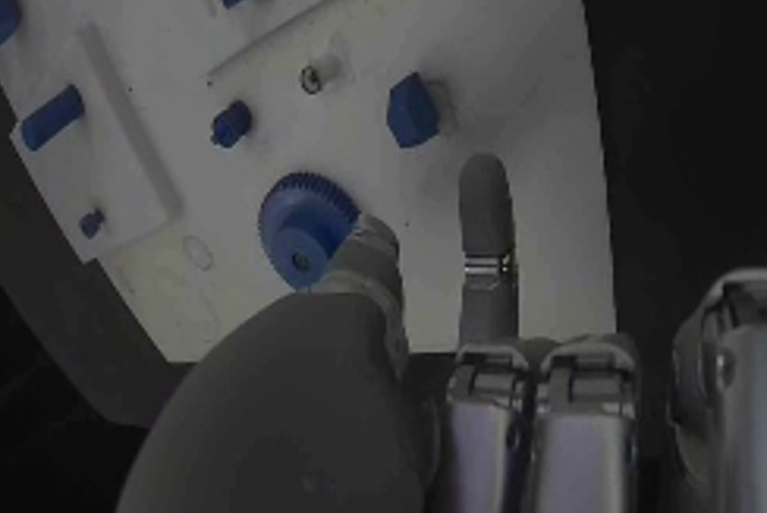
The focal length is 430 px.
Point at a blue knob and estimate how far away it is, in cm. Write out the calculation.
Pixel: (303, 218)
Endpoints: (275, 264), (329, 182)
Apparent size = sqrt((329 - 275)^2 + (264 - 182)^2) = 98 px
Physical size: about 4.3 cm
Depth = focal length * physical size / apparent size = 430 * 4.3 / 98 = 18.9 cm
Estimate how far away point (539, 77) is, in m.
0.144
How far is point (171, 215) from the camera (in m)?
0.223
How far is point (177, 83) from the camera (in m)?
0.184
